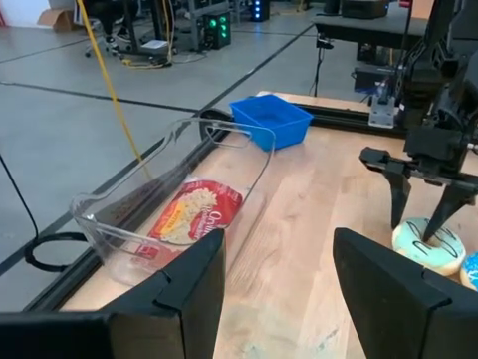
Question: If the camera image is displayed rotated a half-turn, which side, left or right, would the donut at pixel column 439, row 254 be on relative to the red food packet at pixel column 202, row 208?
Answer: Left

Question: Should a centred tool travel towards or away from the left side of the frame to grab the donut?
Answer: Away from

